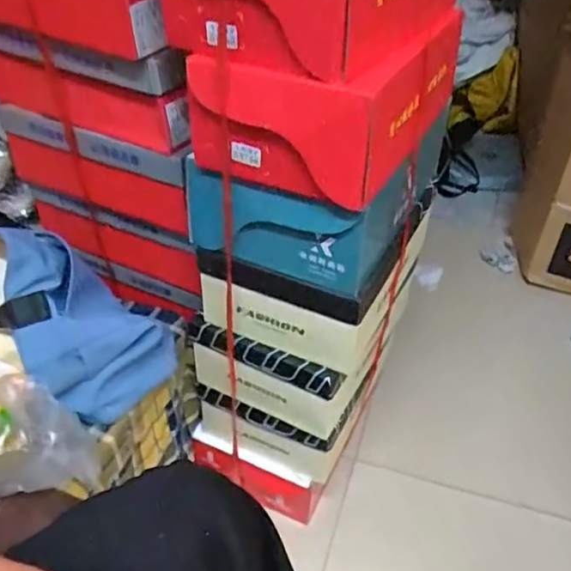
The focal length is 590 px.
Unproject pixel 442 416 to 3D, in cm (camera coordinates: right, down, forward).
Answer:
(35.2, 29.3, 131.2)

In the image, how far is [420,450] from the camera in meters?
1.27

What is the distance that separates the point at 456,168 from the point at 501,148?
140 mm

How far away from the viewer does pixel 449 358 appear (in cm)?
135.4

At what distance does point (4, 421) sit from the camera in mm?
513

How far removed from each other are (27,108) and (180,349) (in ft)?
1.21

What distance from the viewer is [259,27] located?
1.662ft

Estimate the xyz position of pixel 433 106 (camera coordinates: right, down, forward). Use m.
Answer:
(0.169, -0.205, 0.675)

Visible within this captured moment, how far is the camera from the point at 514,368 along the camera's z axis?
51.09 inches

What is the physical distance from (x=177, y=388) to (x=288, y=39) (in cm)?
48.9

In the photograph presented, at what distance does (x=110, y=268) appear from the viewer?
2.939 ft

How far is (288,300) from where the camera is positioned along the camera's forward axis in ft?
2.24

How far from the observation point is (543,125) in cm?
160.8

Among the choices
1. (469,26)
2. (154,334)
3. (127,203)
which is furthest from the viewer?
(469,26)

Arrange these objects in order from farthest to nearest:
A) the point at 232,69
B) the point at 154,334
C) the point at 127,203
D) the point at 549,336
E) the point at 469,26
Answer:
the point at 469,26, the point at 549,336, the point at 127,203, the point at 154,334, the point at 232,69

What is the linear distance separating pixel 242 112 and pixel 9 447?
0.36 m

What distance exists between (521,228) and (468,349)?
1.387 feet

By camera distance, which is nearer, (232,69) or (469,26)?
(232,69)

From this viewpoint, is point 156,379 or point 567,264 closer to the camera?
point 156,379

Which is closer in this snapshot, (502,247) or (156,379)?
(156,379)

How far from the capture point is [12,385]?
546mm

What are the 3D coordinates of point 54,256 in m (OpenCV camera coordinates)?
(-0.268, -0.034, 0.694)

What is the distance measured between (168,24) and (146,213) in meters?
0.28
